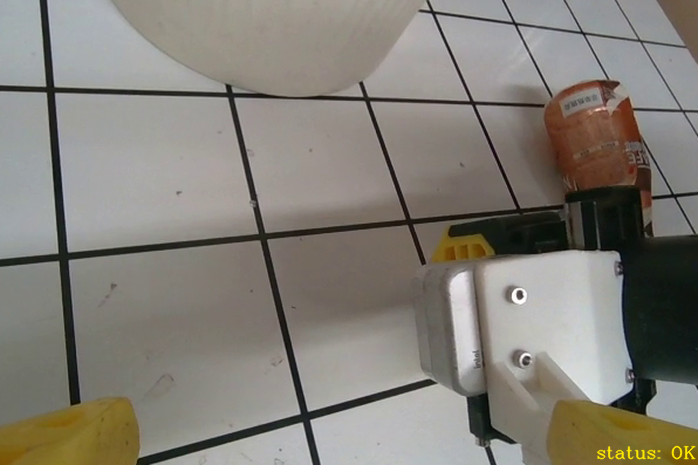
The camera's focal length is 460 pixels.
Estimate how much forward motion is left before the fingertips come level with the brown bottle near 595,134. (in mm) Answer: 269
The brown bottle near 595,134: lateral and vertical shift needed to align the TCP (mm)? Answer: right by 185; up by 2
